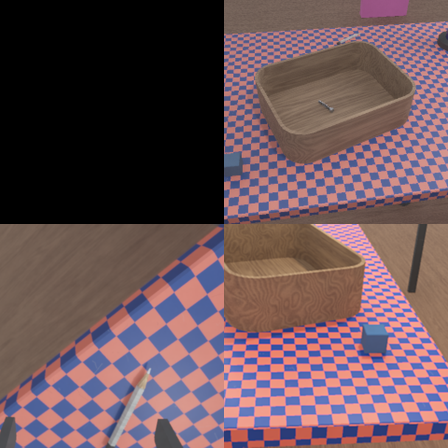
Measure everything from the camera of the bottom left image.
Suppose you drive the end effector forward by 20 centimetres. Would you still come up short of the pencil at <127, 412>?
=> no
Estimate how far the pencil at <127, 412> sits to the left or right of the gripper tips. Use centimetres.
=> right 4.2 centimetres
